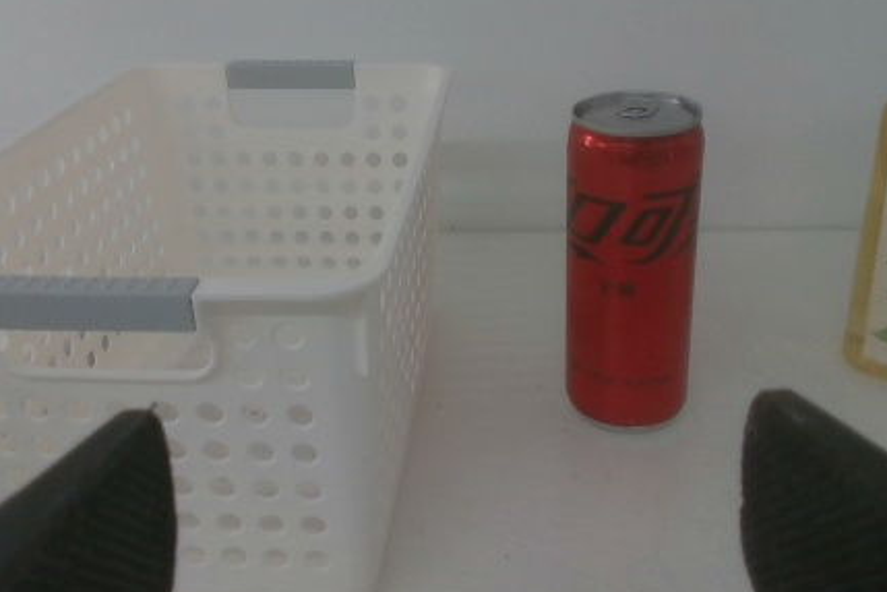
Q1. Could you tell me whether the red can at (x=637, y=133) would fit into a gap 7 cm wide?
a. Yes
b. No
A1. a

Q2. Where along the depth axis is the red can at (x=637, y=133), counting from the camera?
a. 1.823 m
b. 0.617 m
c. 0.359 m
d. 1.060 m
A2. c

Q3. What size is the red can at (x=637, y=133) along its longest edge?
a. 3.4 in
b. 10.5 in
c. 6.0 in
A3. c

